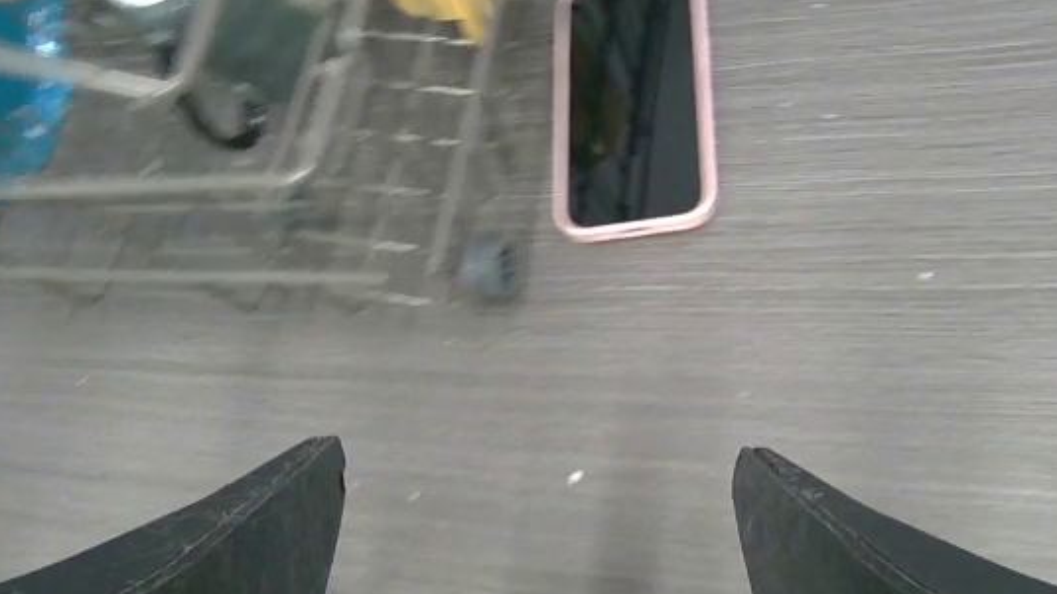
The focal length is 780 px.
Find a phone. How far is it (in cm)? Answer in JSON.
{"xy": [635, 145], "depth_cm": 37.6}
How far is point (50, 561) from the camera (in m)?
0.424
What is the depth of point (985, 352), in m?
0.308
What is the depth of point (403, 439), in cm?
37.8
